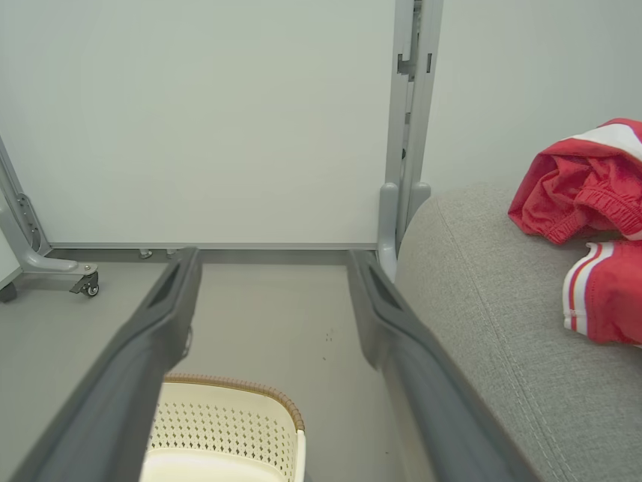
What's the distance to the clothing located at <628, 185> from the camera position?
I'd say 32.3 centimetres.
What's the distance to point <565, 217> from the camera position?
I'd say 38.3 centimetres.
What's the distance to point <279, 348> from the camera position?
I'd say 74.3 centimetres.
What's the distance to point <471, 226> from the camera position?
I'd say 47.3 centimetres.
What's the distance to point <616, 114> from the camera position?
I'd say 77.1 centimetres.
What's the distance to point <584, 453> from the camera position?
I'd say 24.5 centimetres.
